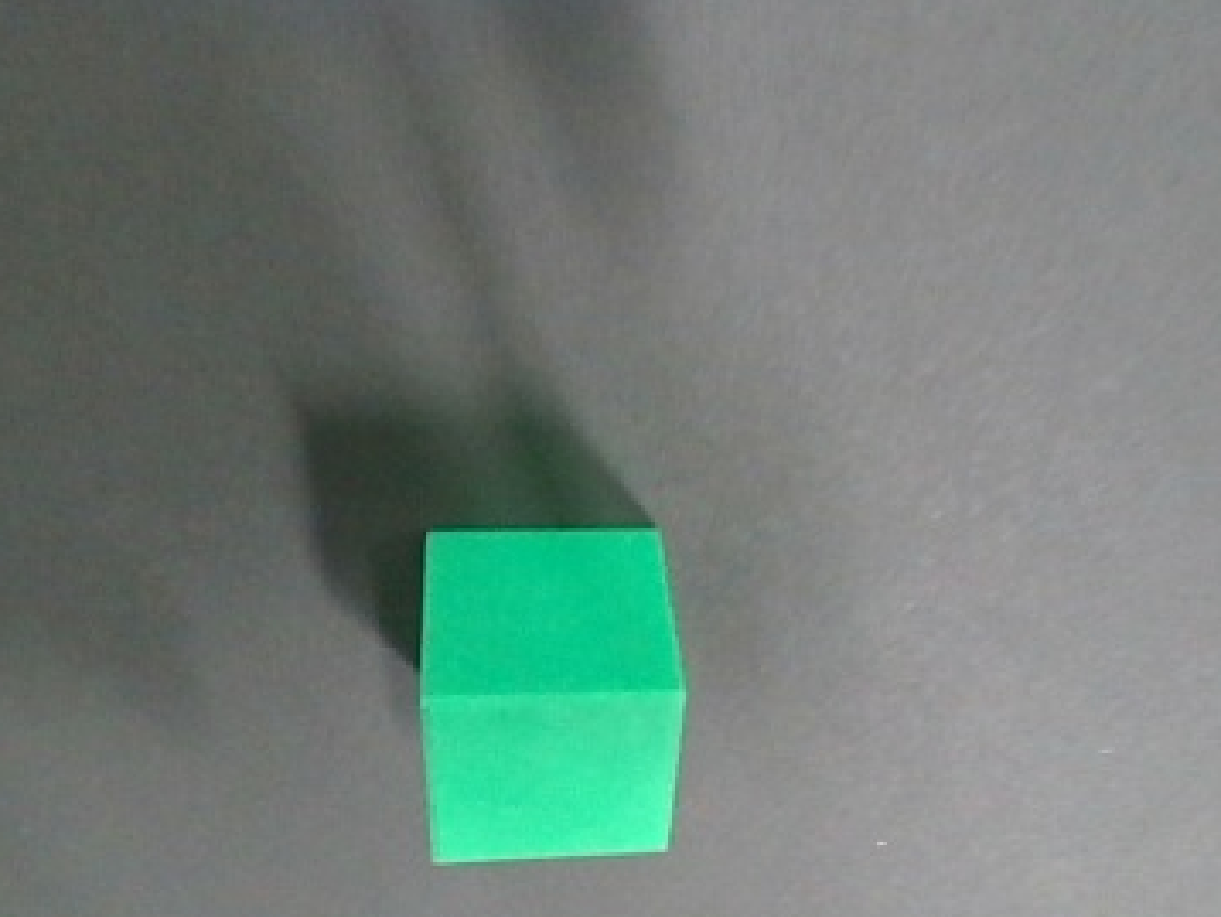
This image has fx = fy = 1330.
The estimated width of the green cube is three centimetres.
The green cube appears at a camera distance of seventeen centimetres.
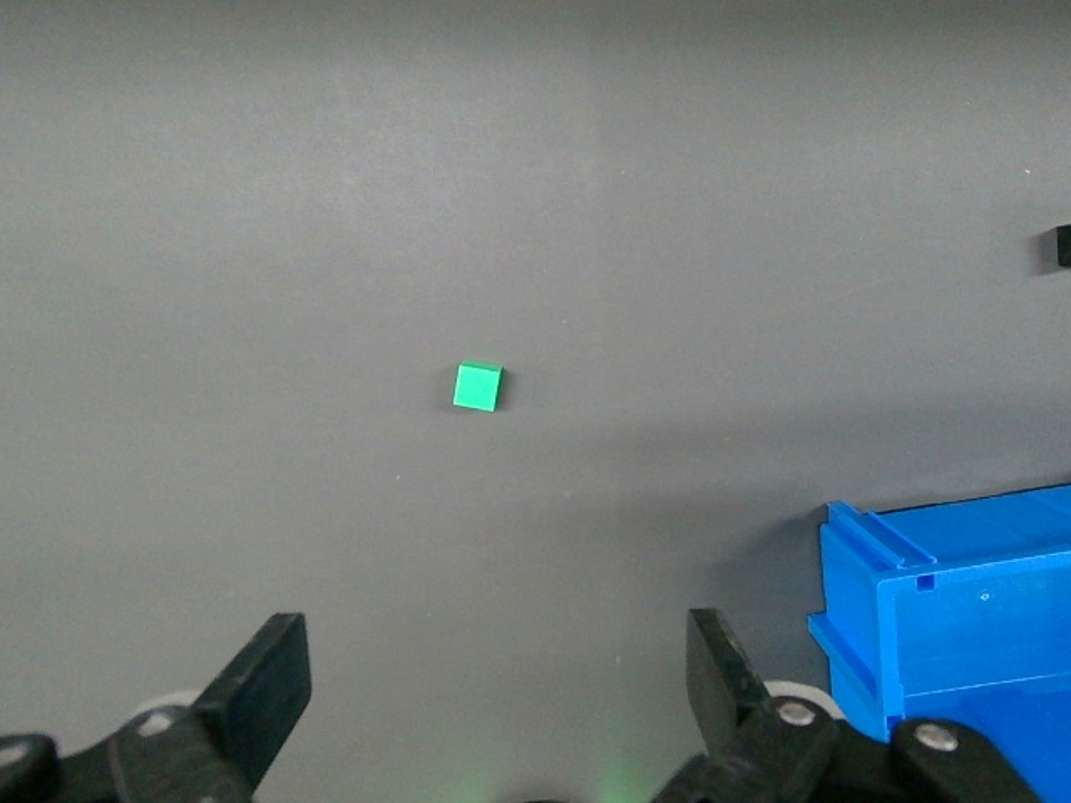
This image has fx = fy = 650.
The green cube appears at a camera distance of fifty-six centimetres.
